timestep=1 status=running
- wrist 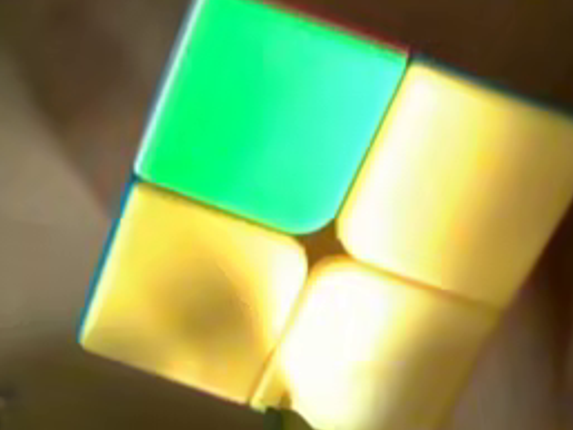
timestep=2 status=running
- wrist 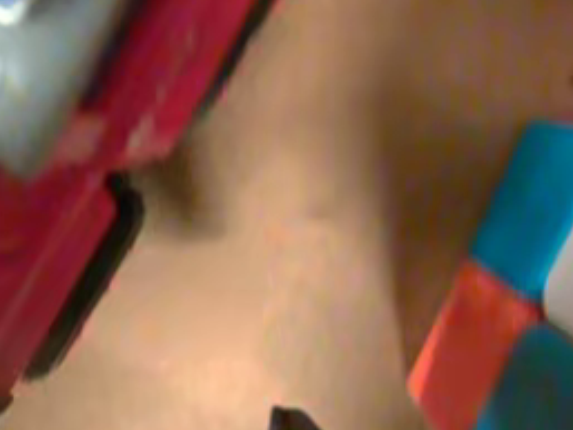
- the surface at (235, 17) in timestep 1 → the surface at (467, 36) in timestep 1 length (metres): 0.064
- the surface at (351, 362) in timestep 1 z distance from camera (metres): 0.104
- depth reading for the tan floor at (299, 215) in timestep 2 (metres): 0.126
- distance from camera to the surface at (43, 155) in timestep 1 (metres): 0.134
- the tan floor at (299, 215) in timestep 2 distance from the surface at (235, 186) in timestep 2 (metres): 0.012
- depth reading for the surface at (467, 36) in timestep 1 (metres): 0.137
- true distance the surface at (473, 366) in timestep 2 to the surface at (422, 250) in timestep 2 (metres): 0.021
